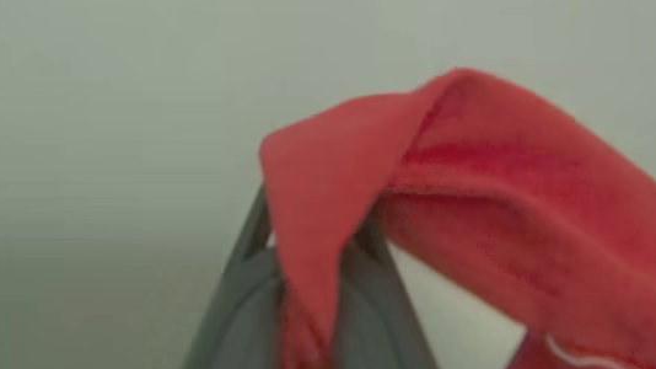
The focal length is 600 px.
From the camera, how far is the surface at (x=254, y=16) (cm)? 48.3 centimetres, roughly.
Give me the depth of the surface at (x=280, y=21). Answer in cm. The depth is 49.1 centimetres.
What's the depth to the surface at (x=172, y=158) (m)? Close to 0.533 metres.
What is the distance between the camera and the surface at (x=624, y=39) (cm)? It's 59.9 centimetres away.
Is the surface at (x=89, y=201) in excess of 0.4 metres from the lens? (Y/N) Y
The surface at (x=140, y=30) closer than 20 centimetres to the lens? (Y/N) N
